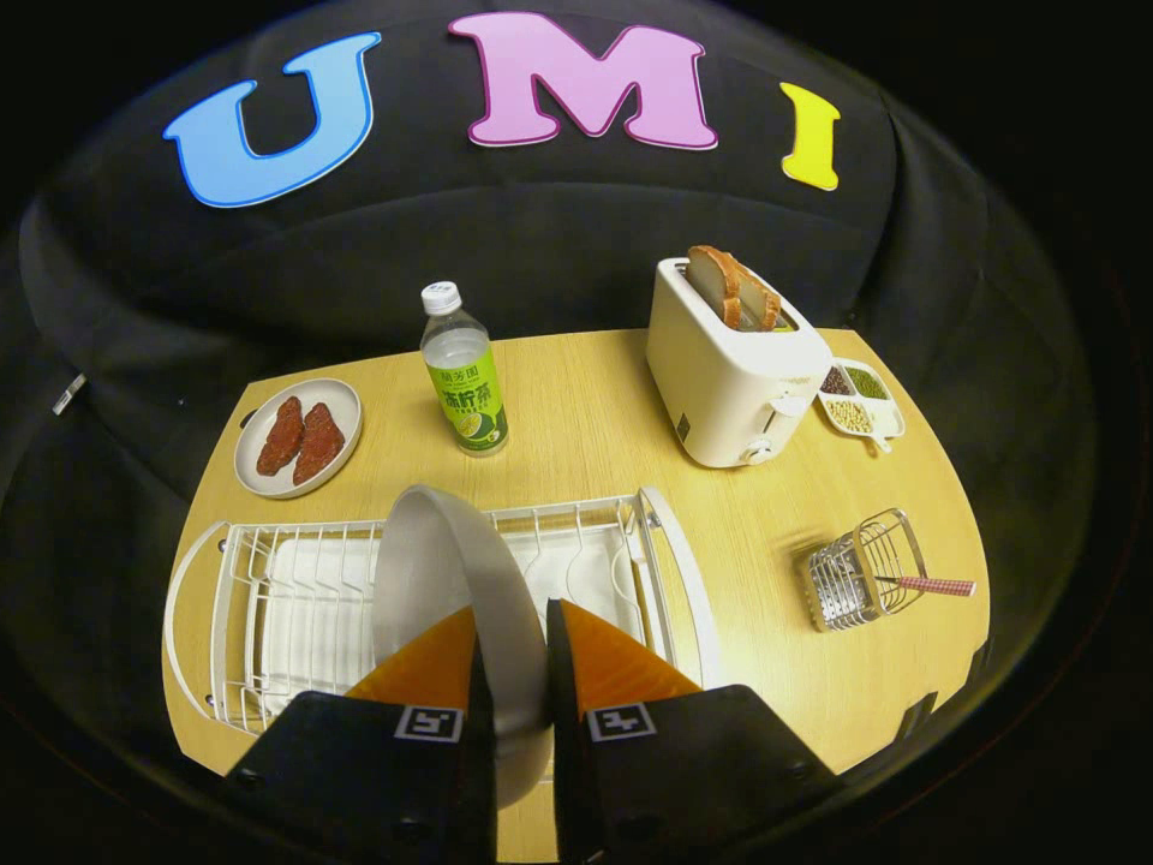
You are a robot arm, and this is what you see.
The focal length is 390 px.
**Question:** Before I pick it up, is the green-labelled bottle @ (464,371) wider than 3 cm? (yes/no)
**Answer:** Yes.

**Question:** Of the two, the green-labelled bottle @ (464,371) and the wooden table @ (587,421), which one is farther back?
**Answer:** The wooden table is the more distant one.

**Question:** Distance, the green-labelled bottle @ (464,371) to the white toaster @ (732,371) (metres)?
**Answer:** Just about 0.223 m.

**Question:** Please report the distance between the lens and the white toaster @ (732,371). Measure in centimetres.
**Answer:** Roughly 28.3 cm.

